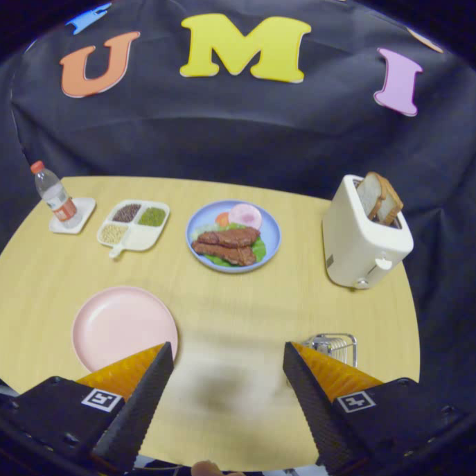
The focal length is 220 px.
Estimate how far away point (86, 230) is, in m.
0.491
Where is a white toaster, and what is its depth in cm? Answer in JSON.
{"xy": [367, 245], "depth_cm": 32.4}
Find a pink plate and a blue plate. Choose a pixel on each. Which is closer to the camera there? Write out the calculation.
Pink plate: pixel (124, 323), depth ~ 35.5 cm
Blue plate: pixel (204, 217), depth ~ 51.8 cm
Comparison: 35.5 < 51.8
Closer to the camera: pink plate
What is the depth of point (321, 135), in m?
0.556
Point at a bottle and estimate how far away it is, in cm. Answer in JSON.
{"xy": [59, 200], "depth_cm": 39.8}
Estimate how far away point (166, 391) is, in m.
0.292
